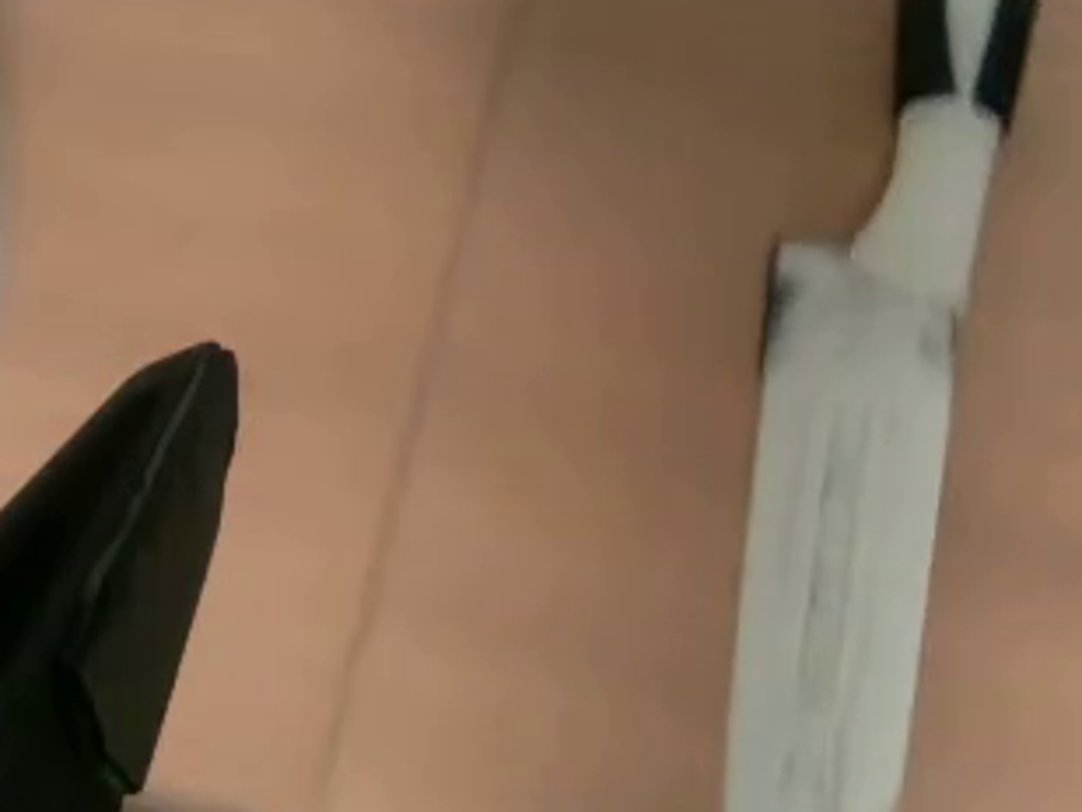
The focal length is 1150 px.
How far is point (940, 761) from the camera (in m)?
0.287
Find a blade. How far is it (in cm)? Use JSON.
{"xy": [866, 302], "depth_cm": 28.8}
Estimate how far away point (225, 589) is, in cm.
29.9
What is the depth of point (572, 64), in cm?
31.1
